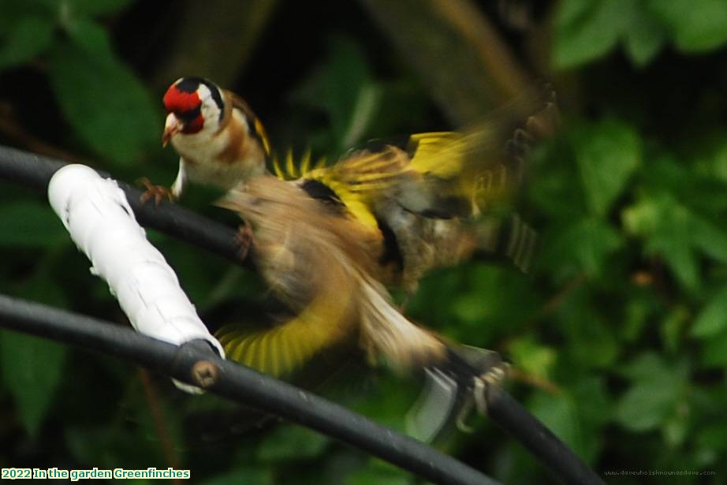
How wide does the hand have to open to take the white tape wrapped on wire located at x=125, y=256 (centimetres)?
roughly 1.8cm
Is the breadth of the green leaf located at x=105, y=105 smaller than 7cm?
Yes.
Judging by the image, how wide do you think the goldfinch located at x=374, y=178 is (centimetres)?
I'd put it at 4.7cm.
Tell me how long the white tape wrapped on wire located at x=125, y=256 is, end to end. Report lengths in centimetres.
It comes to about 7.3cm.
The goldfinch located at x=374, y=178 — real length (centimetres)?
I make the goldfinch located at x=374, y=178 about 13.1cm.
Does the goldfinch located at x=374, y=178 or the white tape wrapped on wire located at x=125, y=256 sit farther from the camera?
That would be the goldfinch.
